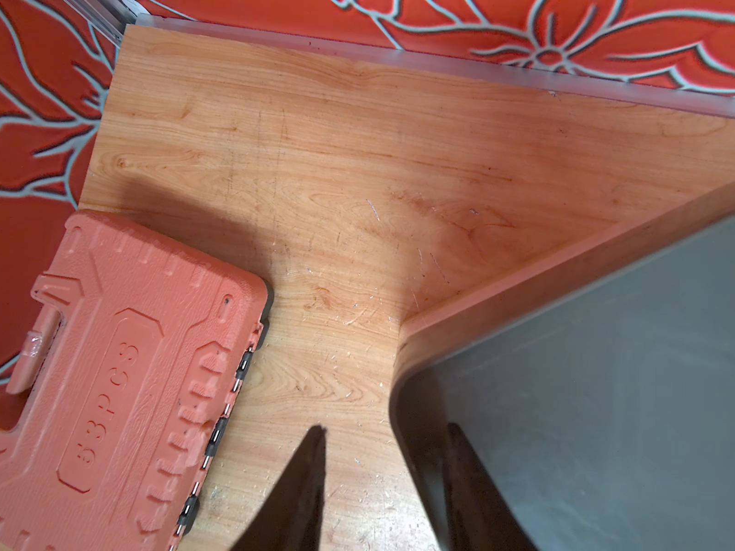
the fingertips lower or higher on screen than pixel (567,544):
higher
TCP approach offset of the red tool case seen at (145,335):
15 cm
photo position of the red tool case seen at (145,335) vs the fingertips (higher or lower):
higher
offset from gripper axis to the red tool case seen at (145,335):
left: 20 cm, down: 8 cm
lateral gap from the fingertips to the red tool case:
left: 20 cm
